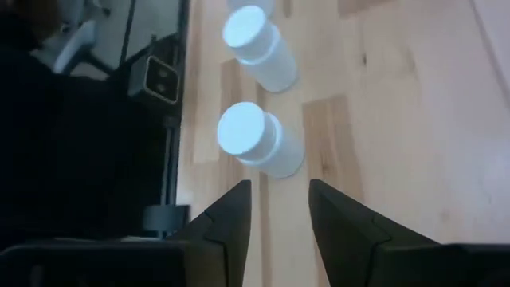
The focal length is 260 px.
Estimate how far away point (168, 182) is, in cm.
27.6
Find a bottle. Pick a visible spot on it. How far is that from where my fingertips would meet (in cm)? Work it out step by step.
Where the fingertips would meet: at (280, 189), depth ≈ 10.9 cm
Bottle: at (252, 36), depth ≈ 18.2 cm
Ahead = object depth − fingertip depth = 18.2 − 10.9 = 7.3 cm
Right of the fingertips ≈ -1.3 cm
Down from the fingertips ≈ -9.5 cm
Straight-line distance = √(ahead² + right² + down²) = √(7.3² + (-1.3)² + (-9.5)²) = 12.1 cm
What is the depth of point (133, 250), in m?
0.035
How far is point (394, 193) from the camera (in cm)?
17.5
